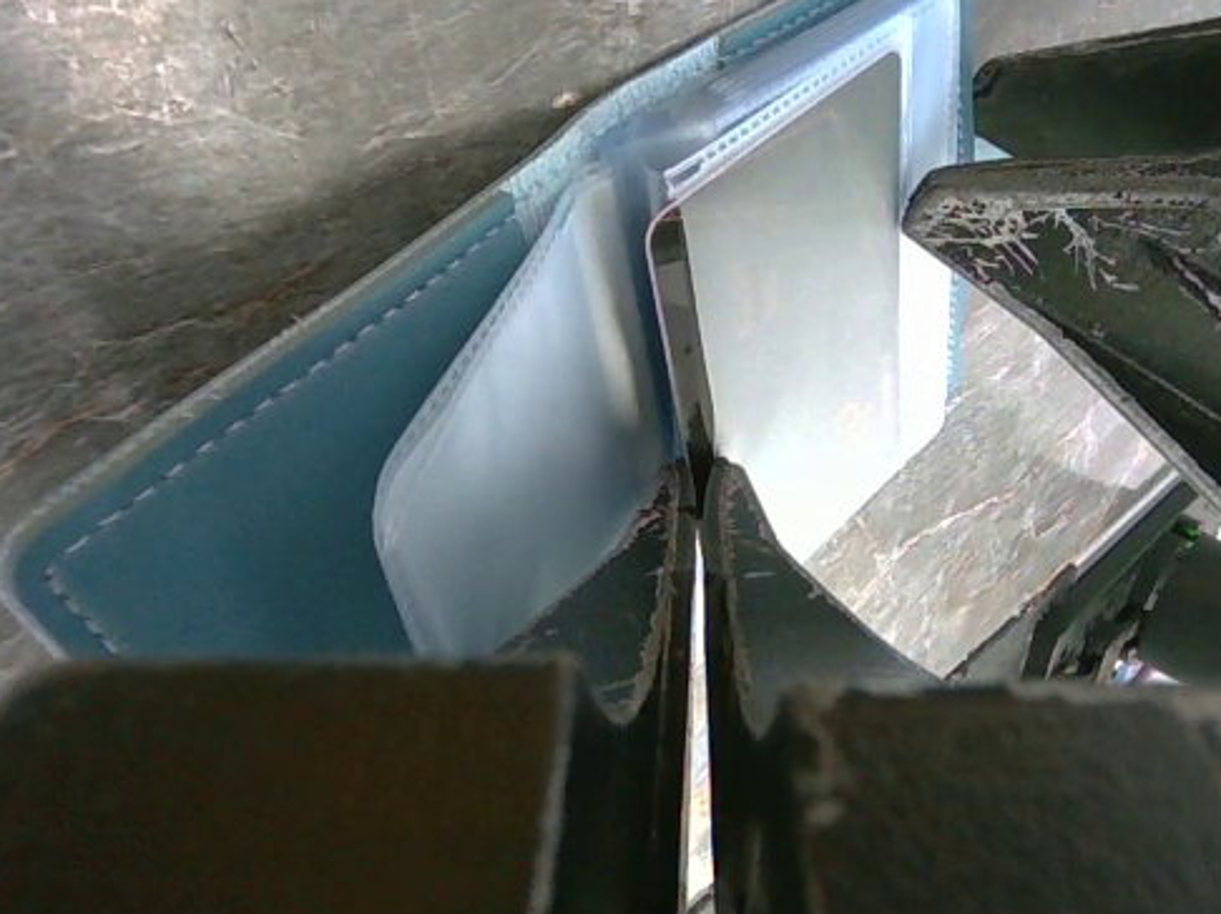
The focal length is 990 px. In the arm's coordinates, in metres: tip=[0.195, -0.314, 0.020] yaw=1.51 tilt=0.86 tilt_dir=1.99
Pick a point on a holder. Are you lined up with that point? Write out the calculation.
Holder: at (219, 510)
Spot straight below the gripper: (638, 457)
Offset right in the image ≈ -0.063 m
Offset up in the image ≈ 0.026 m, after correcting for the viewing angle (in raw pixels, the point is below the landing spot)
Image right, in the arm's axes = (cos(yaw), sin(yaw)) = (cos(1.51), sin(1.51)) = (0.061, 0.998)
Image up, in the arm's axes = (-sin(yaw), cos(yaw)) = (-0.998, 0.061)
Move = offset right × image right + offset up × image up = -0.063 × (0.061, 0.998) + 0.026 × (-0.998, 0.061) = (-0.030, -0.061) m
Goal = tip + move = (0.195, -0.314) + (-0.030, -0.061) = (0.165, -0.375) m
Distance to move = √((-0.030)² + (-0.061)²) = 0.068 m
Lined up (within 0.02 m)? 0.068 ≥ 0.02, so no
